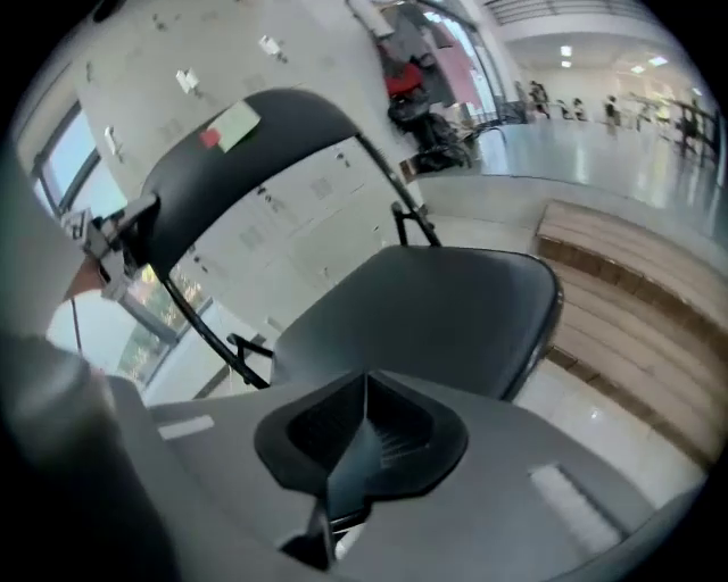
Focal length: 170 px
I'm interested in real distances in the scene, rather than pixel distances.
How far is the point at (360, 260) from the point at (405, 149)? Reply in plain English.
The 3D distance between the point at (360, 260) and the point at (405, 149) comes to 107.2cm.
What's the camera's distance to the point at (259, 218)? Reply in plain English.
The point at (259, 218) is at a depth of 45.6cm.
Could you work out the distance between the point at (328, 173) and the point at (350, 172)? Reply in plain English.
The distance from the point at (328, 173) to the point at (350, 172) is 9.0cm.
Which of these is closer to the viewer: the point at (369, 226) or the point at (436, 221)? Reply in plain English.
Of the point at (369, 226) and the point at (436, 221), the camera is closer to the point at (369, 226).
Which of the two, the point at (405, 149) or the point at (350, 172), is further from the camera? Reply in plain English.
Of the point at (405, 149) and the point at (350, 172), the one with the larger depth is the point at (405, 149).
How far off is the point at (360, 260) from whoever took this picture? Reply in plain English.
Seen from the camera, the point at (360, 260) lies at a depth of 71.8cm.
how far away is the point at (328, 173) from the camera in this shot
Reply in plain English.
The camera is separated from the point at (328, 173) by 51.8cm.
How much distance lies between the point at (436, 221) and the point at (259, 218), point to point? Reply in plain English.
As the crow flies, the point at (436, 221) to the point at (259, 218) is 113.6cm.
